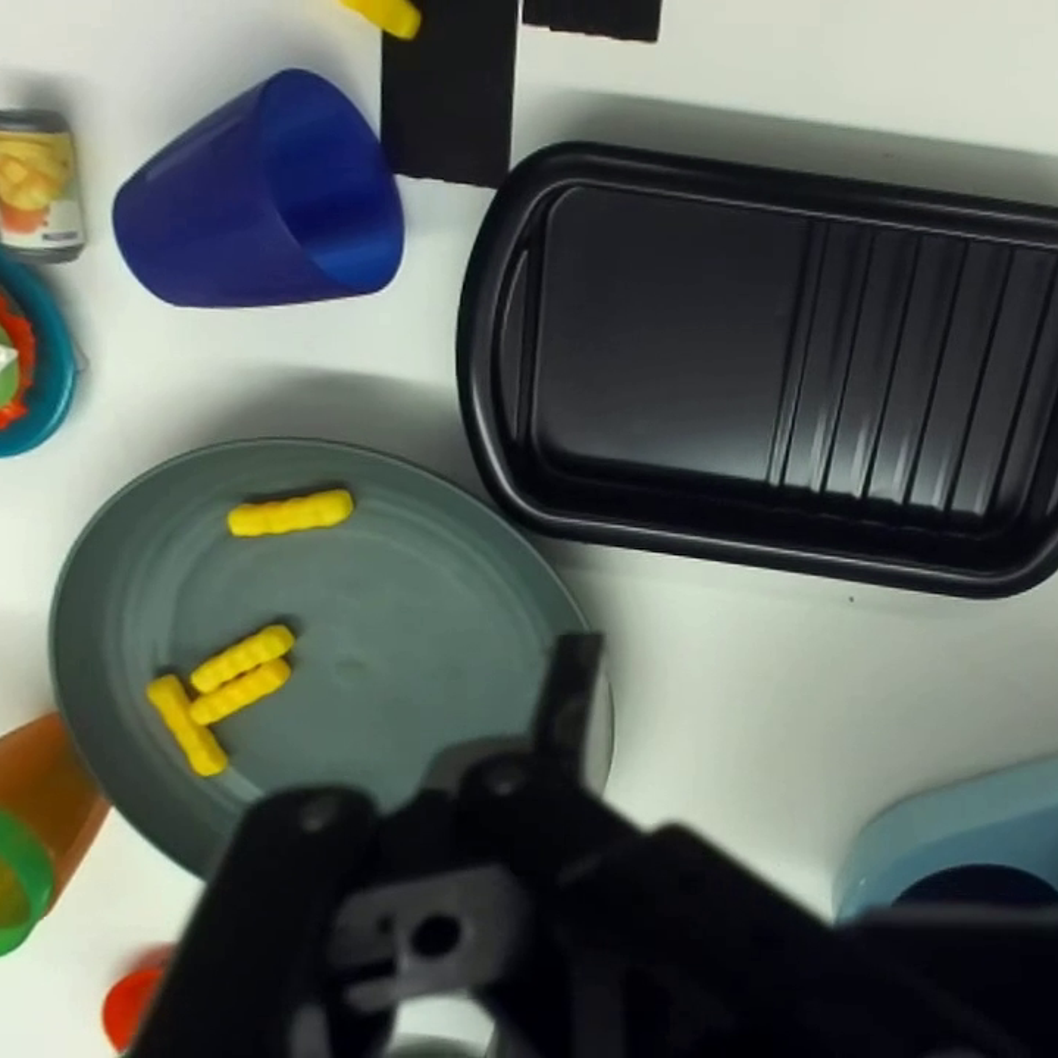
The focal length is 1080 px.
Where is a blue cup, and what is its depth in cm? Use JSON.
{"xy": [257, 218], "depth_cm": 36.7}
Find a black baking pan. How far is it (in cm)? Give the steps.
Pixel: (805, 369)
Edges: (772, 566), (827, 176)
Apparent size = sqrt((827 - 772)**2 + (566 - 176)**2) = 394 px
True size ~ 15.0 cm
Depth = focal length * true size / apparent size = 1080 * 15.0 / 394 = 41.1 cm
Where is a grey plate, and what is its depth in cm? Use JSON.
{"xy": [420, 600], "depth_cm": 48.1}
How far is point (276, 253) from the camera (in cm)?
37.7
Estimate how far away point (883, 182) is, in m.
0.40
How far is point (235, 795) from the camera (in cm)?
52.4
